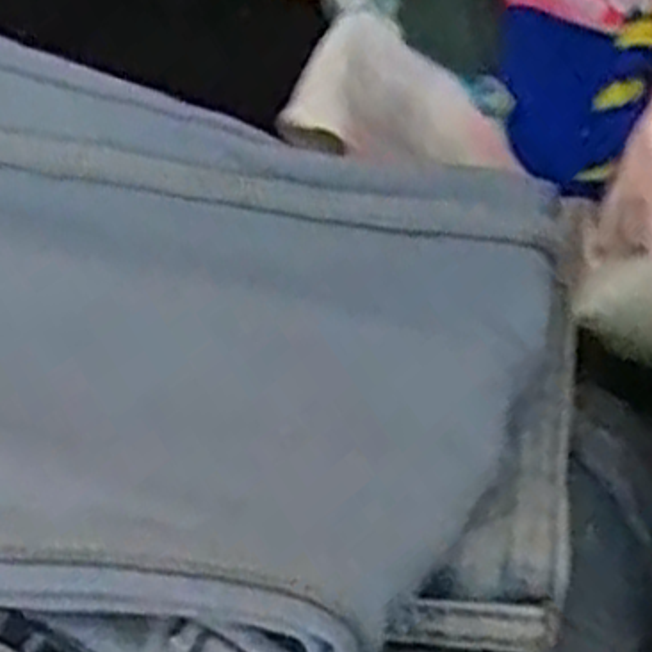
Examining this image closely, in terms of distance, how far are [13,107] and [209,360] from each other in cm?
12.9

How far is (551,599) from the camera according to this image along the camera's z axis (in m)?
0.300

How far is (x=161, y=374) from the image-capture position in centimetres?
33.1

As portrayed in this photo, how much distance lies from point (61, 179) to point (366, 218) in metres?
0.097

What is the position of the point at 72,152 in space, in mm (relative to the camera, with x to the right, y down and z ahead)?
(-79, -55, 408)

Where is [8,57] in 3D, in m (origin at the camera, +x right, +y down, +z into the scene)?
(-0.104, -0.088, 0.425)

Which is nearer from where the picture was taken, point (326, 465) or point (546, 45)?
point (326, 465)

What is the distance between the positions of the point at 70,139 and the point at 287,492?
0.169 m

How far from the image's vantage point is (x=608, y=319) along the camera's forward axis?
15.90 inches

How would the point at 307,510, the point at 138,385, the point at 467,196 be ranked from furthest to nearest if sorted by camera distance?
1. the point at 467,196
2. the point at 138,385
3. the point at 307,510

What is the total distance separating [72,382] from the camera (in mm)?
320

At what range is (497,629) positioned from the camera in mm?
298

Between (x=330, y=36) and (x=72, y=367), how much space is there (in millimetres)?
171

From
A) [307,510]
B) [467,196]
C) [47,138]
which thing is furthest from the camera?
[47,138]

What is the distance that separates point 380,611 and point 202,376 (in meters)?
0.089

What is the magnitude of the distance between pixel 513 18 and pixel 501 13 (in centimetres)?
1.2

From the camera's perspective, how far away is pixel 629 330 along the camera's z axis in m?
0.406

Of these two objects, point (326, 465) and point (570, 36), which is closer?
point (326, 465)

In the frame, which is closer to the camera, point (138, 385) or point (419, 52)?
point (138, 385)

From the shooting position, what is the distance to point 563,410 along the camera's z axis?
36.9cm

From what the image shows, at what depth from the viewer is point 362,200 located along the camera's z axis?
0.387 metres

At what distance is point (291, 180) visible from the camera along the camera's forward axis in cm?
39.4

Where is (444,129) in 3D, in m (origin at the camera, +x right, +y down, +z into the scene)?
(0.040, -0.067, 0.436)
